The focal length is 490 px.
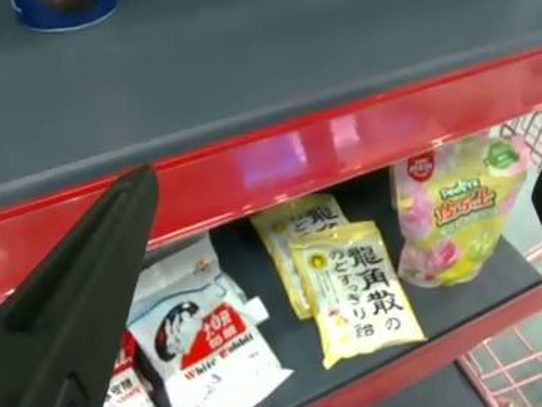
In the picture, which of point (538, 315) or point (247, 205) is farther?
point (538, 315)

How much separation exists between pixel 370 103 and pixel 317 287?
406 millimetres

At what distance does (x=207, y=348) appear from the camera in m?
0.579

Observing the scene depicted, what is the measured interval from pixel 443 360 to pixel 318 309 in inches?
7.04

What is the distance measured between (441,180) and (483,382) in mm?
565

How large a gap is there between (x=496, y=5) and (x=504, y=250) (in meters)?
0.460

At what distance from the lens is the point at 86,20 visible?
1.122 feet

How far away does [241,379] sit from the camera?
1.865ft

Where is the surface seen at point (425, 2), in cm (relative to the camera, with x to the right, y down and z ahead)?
(10.8, -14.1, 33.7)

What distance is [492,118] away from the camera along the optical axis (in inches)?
11.74

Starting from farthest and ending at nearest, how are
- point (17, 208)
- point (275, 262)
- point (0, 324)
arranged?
point (275, 262), point (17, 208), point (0, 324)

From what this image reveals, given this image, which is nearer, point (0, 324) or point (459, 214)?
point (0, 324)

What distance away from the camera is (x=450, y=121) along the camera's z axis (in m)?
0.288

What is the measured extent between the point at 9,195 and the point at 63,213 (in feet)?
0.076

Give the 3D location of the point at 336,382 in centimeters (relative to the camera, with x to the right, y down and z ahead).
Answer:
(7.8, 21.5, 58.0)

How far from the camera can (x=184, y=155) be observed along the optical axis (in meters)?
0.245

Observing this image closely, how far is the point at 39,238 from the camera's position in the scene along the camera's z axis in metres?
0.233

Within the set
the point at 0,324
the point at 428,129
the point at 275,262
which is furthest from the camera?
the point at 275,262

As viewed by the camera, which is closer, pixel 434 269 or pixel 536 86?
pixel 536 86

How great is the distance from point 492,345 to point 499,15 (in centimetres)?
100.8

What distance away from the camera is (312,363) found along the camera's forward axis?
0.597 metres

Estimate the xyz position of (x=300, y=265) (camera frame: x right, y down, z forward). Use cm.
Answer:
(4.0, 8.4, 66.2)

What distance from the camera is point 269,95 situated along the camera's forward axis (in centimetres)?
26.4
